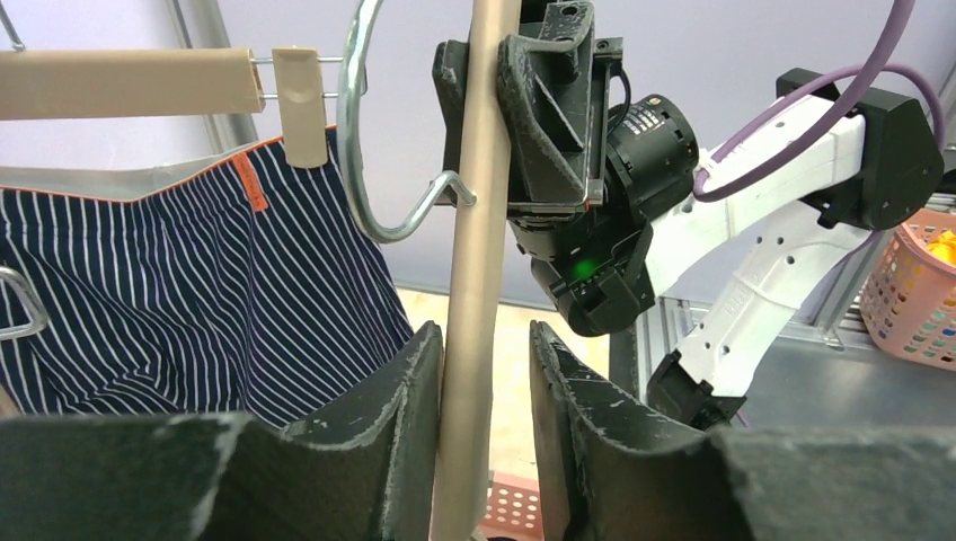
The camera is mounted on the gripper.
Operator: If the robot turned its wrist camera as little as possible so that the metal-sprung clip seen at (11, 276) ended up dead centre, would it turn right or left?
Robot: left
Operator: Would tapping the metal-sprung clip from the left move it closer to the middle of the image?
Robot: yes
